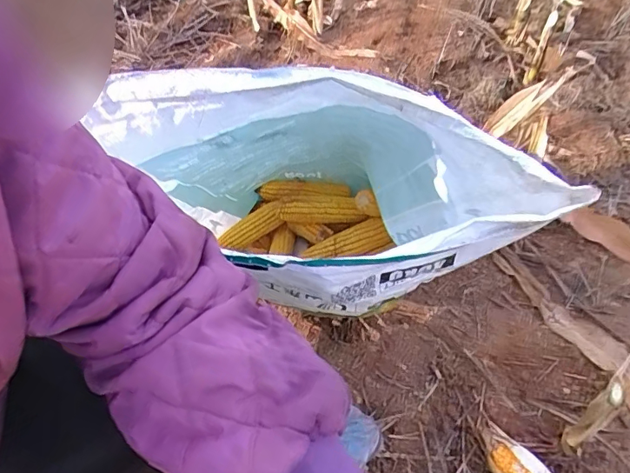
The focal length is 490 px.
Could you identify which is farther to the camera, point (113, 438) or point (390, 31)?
point (390, 31)

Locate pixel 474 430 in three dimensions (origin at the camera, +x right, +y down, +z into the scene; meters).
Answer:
(0.248, 0.301, 0.766)

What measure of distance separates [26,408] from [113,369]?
4.58 inches

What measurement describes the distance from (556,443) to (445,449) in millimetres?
166

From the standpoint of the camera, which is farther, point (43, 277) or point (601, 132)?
point (601, 132)

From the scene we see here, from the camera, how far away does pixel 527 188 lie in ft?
1.303

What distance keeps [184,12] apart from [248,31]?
0.329 meters

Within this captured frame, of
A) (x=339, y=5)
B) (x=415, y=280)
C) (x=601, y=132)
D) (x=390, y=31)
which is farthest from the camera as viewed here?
(x=339, y=5)

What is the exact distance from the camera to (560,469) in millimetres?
733

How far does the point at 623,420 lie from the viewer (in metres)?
0.768

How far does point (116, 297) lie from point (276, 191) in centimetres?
80.3

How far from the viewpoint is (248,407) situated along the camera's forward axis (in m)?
0.267

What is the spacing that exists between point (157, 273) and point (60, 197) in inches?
2.68

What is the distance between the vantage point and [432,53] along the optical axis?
1.553 metres

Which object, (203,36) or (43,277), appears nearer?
(43,277)

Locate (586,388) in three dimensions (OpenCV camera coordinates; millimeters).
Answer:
(447, 250, 815)

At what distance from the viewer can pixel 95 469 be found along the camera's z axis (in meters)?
0.338

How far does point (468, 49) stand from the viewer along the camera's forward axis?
5.555 ft

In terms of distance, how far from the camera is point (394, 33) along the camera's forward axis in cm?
167.0

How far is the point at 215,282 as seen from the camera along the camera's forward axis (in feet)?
0.952

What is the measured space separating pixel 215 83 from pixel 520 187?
0.257 m

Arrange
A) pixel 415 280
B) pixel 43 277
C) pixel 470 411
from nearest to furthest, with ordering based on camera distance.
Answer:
pixel 43 277 → pixel 415 280 → pixel 470 411

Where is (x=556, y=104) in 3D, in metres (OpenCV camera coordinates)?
(0.686, -0.374, 1.406)
